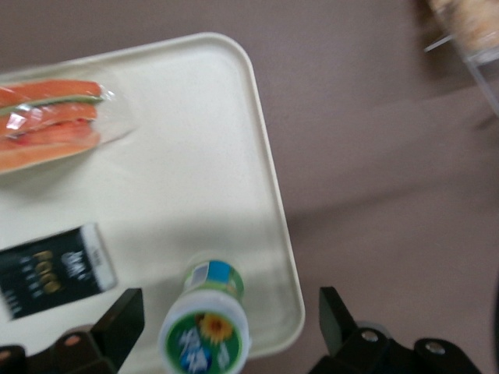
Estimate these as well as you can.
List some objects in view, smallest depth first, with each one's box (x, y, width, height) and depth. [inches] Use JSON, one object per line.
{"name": "green white plastic bottle", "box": [158, 260, 92, 114], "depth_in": 6.9}
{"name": "orange sandwich package", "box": [0, 67, 136, 107], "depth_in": 7.5}
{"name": "black packet", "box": [0, 224, 116, 95], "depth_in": 8.8}
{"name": "white tray", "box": [0, 34, 305, 339], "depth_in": 9.8}

